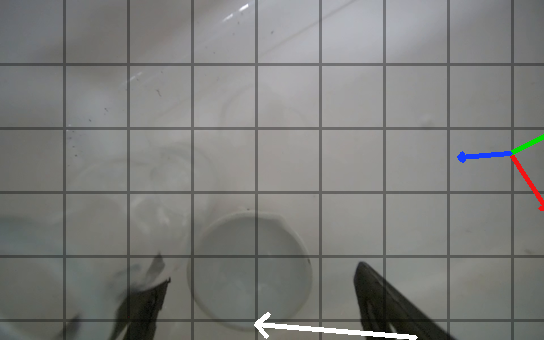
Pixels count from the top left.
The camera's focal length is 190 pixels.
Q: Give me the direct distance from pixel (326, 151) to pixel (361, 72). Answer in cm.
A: 4.1 cm.
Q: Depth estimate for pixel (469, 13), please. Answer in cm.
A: 9.1 cm.
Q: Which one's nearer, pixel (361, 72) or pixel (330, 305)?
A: Pixel (361, 72).
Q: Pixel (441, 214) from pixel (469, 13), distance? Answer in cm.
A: 9.7 cm.
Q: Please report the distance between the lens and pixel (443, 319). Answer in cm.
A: 13.1 cm.
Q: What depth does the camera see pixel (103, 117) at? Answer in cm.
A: 10.9 cm.
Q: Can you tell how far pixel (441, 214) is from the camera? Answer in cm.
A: 11.1 cm.
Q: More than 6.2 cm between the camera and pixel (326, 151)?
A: Yes.
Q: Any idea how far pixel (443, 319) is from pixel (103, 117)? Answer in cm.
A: 25.0 cm.
